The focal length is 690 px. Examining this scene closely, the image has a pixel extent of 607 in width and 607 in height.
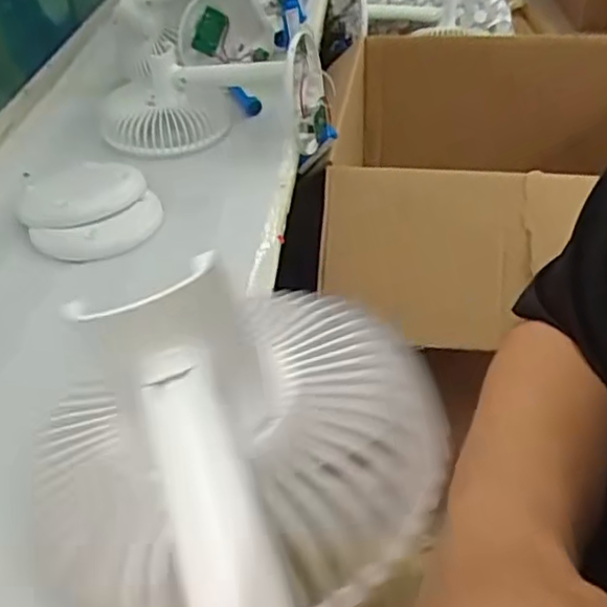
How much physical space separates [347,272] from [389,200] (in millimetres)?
80

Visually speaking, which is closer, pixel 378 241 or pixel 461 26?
pixel 378 241

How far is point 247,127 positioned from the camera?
72.0 cm

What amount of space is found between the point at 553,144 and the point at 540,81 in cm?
10.3

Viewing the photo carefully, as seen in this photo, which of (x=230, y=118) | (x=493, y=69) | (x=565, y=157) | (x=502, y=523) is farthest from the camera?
(x=565, y=157)

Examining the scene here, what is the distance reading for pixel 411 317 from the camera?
0.65 meters

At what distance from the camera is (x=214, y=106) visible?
709 mm

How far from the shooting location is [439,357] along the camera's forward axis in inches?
25.31

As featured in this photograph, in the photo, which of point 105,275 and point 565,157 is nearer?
point 105,275

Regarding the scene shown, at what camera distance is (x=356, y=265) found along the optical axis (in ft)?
2.18

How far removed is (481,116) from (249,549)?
87.2cm

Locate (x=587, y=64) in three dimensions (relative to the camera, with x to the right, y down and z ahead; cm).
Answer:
(37.5, -31.6, 90.9)

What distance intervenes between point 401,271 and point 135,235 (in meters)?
0.25

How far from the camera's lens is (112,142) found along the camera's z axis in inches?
27.24

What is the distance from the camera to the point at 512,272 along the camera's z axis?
2.117 feet

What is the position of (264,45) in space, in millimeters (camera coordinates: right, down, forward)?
(-46, -301, 804)

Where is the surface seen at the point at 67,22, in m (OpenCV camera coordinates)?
(-0.505, -0.601, 1.478)

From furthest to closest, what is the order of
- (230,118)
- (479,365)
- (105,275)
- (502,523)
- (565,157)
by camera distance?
(565,157), (230,118), (479,365), (105,275), (502,523)

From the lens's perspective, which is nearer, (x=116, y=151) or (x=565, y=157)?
(x=116, y=151)

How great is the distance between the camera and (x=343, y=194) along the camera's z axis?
26.09 inches

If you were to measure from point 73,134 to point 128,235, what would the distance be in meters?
0.18

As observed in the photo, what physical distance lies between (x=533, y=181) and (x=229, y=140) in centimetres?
29.9

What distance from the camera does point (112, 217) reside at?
1.899 ft
